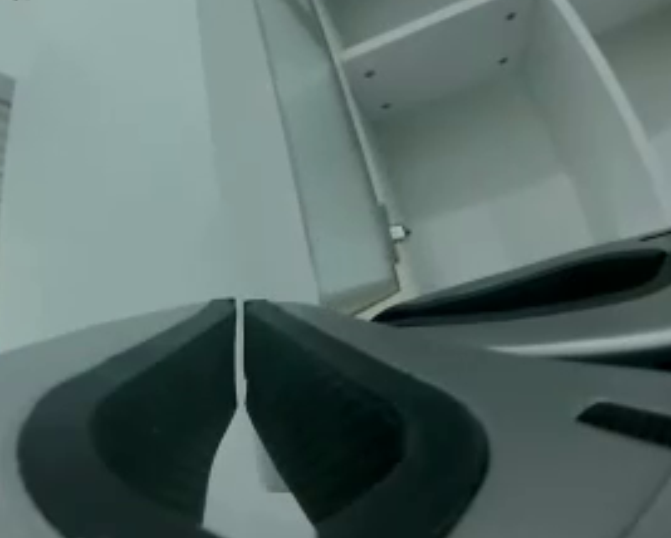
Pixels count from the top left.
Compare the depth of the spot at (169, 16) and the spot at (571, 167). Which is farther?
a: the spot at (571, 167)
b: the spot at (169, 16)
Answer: b
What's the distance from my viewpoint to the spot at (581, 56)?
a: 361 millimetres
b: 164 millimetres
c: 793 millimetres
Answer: a
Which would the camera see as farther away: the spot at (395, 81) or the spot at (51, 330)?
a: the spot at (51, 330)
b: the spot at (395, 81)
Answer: a
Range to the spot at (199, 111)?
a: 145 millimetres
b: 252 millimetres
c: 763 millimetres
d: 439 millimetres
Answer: c
